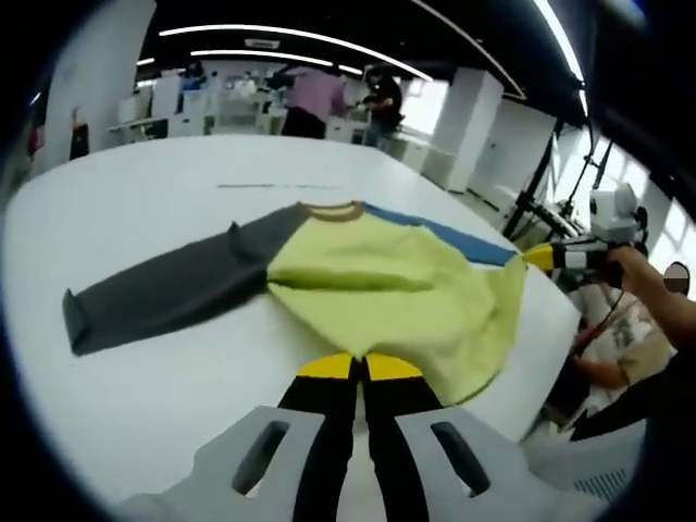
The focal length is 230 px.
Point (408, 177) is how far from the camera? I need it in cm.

79.2 cm

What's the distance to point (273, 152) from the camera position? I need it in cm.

65.3 cm

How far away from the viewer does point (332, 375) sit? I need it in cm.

8.8 cm

